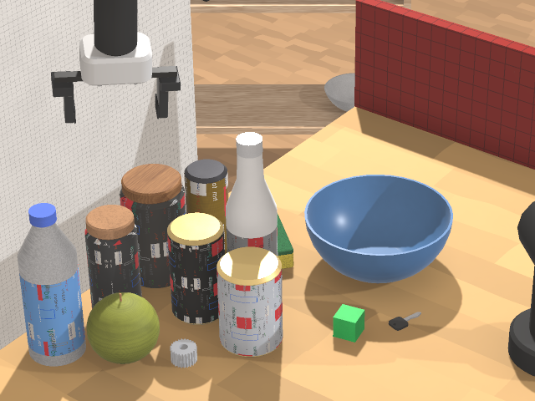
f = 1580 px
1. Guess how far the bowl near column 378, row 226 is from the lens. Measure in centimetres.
203 centimetres.
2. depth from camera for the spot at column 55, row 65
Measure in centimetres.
226 centimetres.
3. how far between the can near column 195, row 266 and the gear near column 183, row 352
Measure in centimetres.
10 centimetres.
